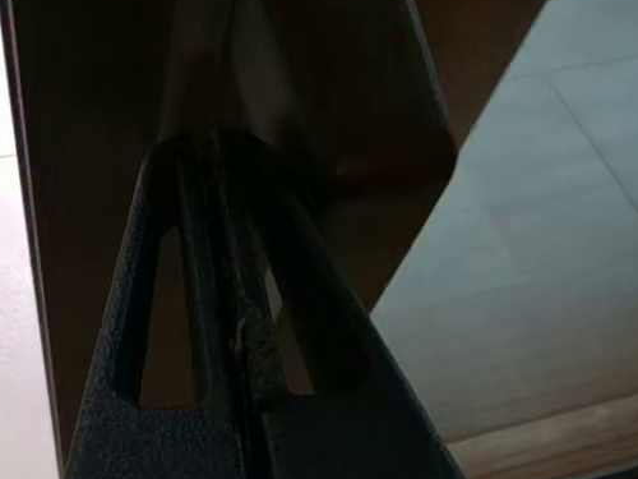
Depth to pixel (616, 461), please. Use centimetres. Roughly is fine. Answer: 136
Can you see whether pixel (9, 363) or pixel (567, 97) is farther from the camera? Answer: pixel (567, 97)
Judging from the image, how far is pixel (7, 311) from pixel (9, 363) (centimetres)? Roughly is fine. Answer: 8
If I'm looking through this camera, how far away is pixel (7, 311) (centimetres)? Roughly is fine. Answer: 121
